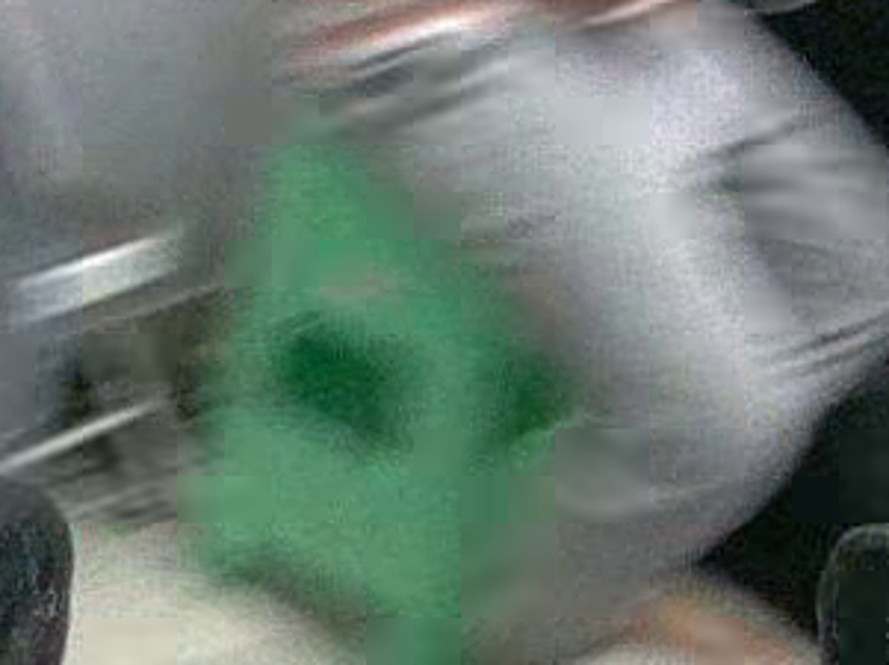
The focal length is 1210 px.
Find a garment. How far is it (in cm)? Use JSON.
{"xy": [710, 246], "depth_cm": 93.4}
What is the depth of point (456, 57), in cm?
91.5
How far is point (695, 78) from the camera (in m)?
1.004
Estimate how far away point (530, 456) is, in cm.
101.3
